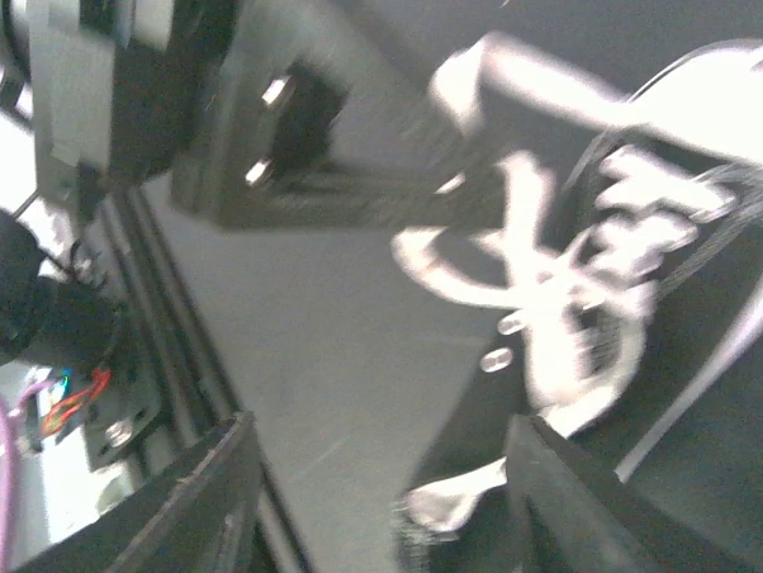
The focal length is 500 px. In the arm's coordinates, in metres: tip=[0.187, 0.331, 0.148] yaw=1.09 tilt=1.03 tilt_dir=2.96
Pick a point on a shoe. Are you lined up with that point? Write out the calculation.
Shoe: at (622, 326)
Where the gripper would land if lowered straight down: (534, 496)
Error right in the picture ~ 0.048 m
Error up in the picture ~ 0.049 m
Picture right, in the arm's axes = (cos(yaw), sin(yaw)) = (cos(1.09), sin(1.09)) = (0.462, 0.887)
Picture up, in the arm's axes = (-sin(yaw), cos(yaw)) = (-0.887, 0.462)
Move = error right * picture right + error up * picture up = 0.048 * (0.462, 0.887) + 0.049 * (-0.887, 0.462) = (-0.021, 0.065) m
Goal = tip + move = (0.187, 0.331) + (-0.021, 0.065) = (0.166, 0.396) m
Length of the move = sqrt((-0.021)**2 + 0.065**2) = 0.068 m
Lined up (within 0.02 m)? 0.068 >= 0.02, so no
